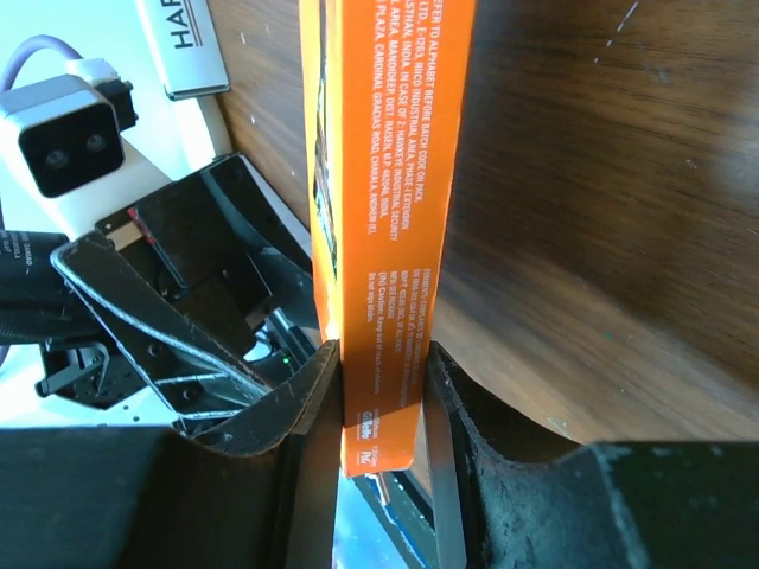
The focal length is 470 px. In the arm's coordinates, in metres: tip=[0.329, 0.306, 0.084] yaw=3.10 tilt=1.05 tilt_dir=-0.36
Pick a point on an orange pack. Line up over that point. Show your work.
Orange pack: pixel (383, 59)
Spot straight below the gripper: (541, 285)
Gap right in the picture ≈ 0.019 m (as if seen from straight overhead; perspective puts the point's pixel left of the landing spot)
Gap up in the picture ≈ 0.087 m
Picture right, in the arm's axes = (cos(yaw), sin(yaw)) = (cos(3.10), sin(3.10)) = (-0.999, 0.042)
Picture up, in the arm's axes = (-sin(yaw), cos(yaw)) = (-0.042, -0.999)
Move = gap right × picture right + gap up × picture up = 0.019 × (-0.999, 0.042) + 0.087 × (-0.042, -0.999) = (-0.023, -0.086) m
Goal = tip + move = (0.329, 0.306) + (-0.023, -0.086) = (0.306, 0.220) m
Distance to move = √((-0.023)² + (-0.086)²) = 0.089 m
Lined up before moving (within 0.02 m)? 0.089 ≥ 0.02, so no
